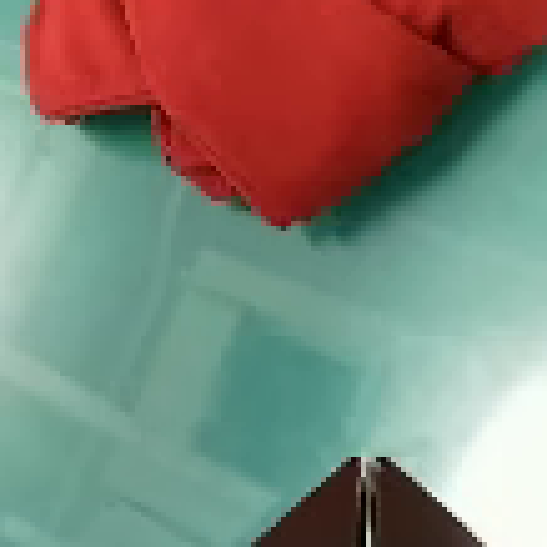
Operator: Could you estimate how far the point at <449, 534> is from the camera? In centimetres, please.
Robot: ~13.6 cm
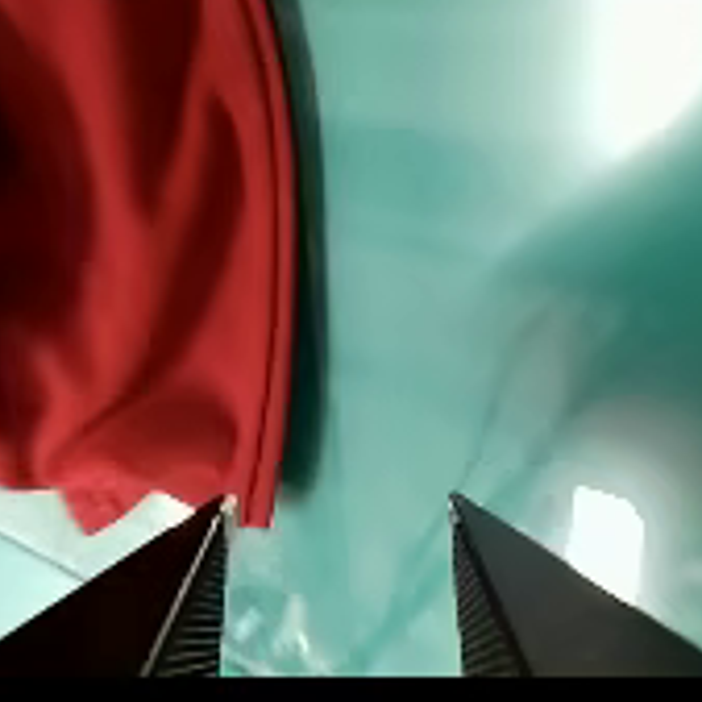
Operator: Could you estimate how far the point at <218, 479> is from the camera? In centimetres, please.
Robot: ~24.1 cm
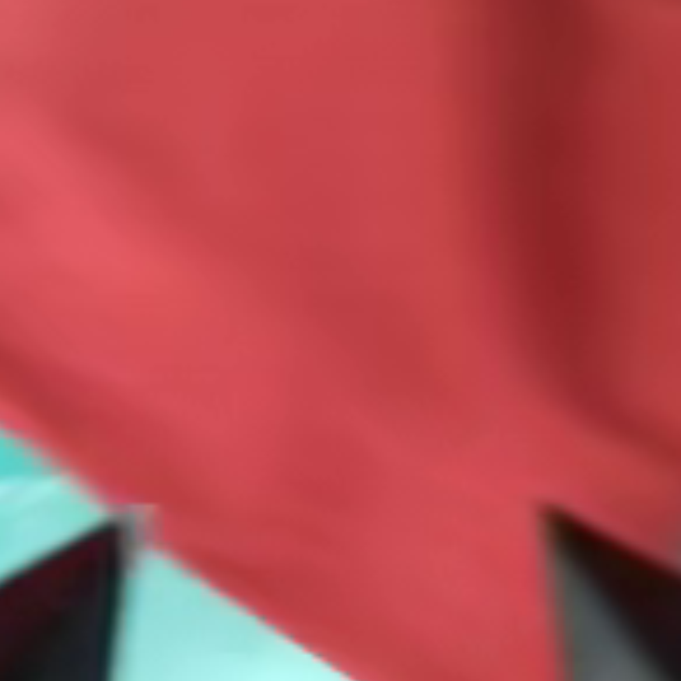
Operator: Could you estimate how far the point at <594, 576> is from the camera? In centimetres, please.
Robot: ~14.5 cm
